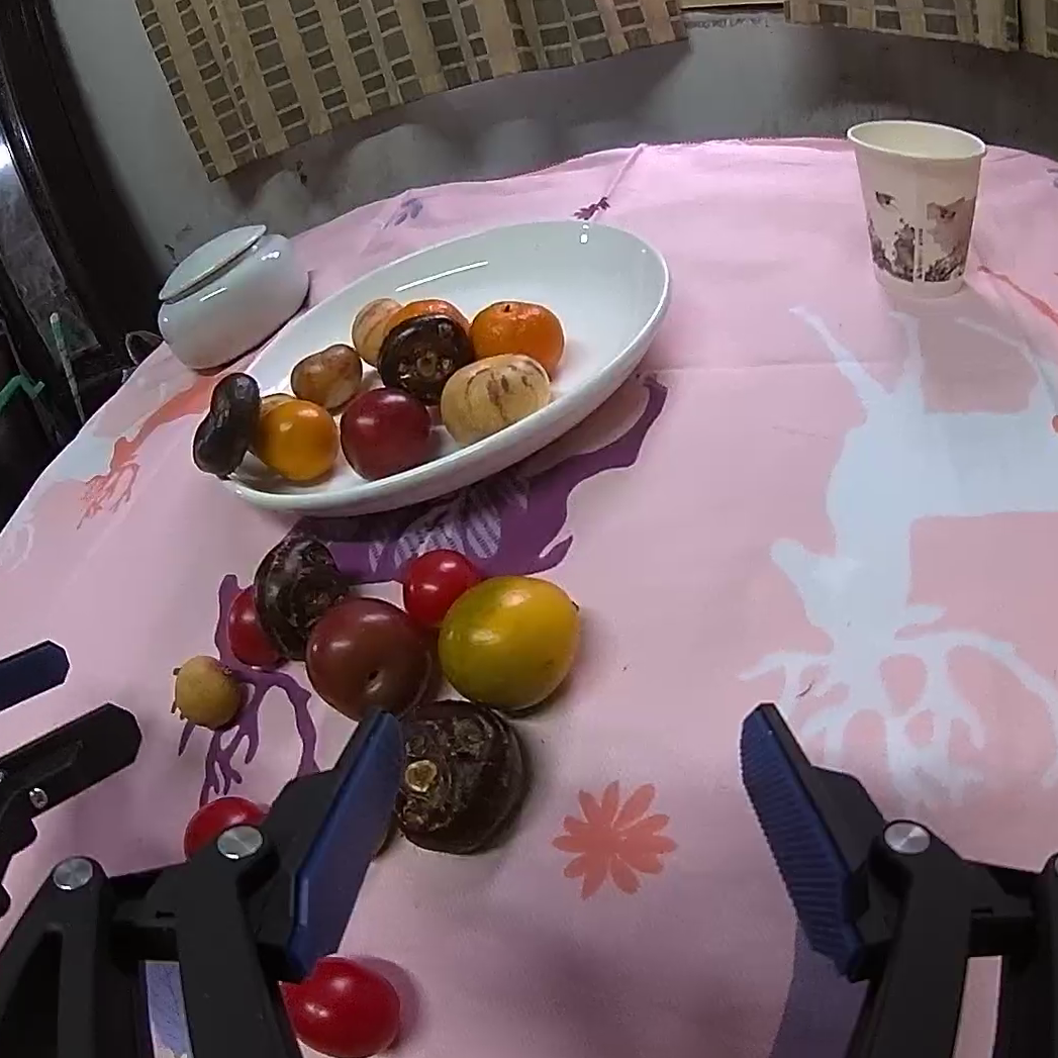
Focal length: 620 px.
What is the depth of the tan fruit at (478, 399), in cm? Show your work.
True size ≈ 4.5 cm
Edges: (442, 418), (543, 367)
Apparent size = sqrt((543 - 442)^2 + (418 - 367)^2) = 113 px
Depth = focal length * true size / apparent size = 620 * 4.5 / 113 = 24.7 cm
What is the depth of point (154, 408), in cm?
42.9
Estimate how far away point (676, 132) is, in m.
0.803
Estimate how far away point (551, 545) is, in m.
0.224
